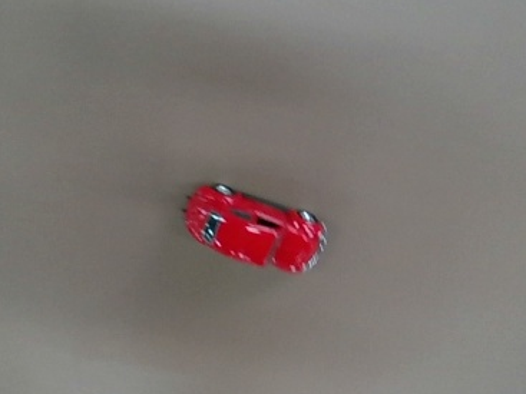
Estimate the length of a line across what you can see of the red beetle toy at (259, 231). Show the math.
Actual size ≈ 9.1 cm
Opposite edges: (185, 208), (320, 251)
Apparent size = sqrt((320 - 185)^2 + (251 - 208)^2) = 142 px
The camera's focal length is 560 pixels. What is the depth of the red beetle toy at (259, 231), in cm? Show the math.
Distance from the camera = focal length * actual size / apparent size = 560 * 9.1 / 142 = 35.9 cm
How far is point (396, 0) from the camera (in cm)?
29.6
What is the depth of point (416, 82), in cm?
31.7
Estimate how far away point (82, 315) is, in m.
0.42
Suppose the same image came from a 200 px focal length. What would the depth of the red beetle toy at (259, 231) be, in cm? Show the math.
Distance from the camera = focal length * actual size / apparent size = 200 * 9.1 / 142 = 12.8 cm
